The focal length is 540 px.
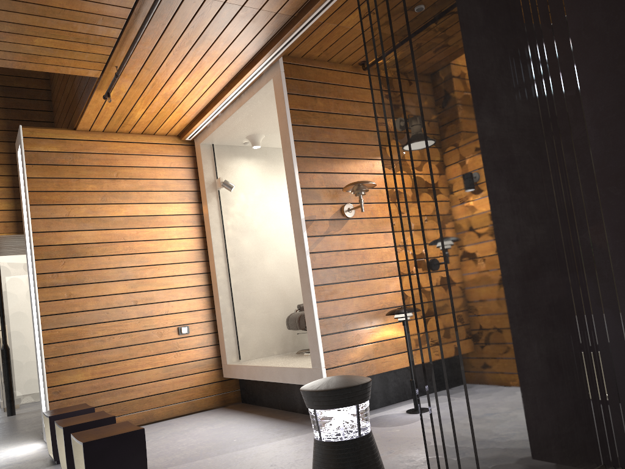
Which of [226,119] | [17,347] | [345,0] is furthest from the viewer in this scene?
[17,347]

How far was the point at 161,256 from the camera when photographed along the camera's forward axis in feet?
19.0

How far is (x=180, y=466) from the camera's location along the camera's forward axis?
12.2 feet

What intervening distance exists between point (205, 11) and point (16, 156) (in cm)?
374

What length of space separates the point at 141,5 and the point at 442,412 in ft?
10.5

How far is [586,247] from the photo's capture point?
2159 mm

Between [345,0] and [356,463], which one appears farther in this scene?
[345,0]

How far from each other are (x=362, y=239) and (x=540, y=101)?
2.63 m

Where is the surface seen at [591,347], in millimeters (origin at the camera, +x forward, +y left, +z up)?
(2079, -1074, -331)

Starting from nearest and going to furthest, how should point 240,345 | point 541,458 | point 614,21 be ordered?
point 541,458 < point 614,21 < point 240,345

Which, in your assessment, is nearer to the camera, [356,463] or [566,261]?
[356,463]

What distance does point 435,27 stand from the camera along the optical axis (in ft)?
6.09

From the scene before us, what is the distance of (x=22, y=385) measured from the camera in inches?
337

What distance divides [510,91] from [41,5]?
297cm

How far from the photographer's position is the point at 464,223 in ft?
5.88

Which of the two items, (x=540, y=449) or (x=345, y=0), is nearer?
(x=540, y=449)

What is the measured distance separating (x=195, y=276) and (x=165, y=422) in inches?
61.0

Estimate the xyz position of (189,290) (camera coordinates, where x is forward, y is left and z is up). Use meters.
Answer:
(5.91, 1.34, -0.32)

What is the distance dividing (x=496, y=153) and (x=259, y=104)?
357cm

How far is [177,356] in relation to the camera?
5.74m

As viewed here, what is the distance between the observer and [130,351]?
5.49m

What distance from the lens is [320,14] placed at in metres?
3.83

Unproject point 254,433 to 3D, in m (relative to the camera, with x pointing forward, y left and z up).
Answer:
(4.41, 0.47, -1.41)
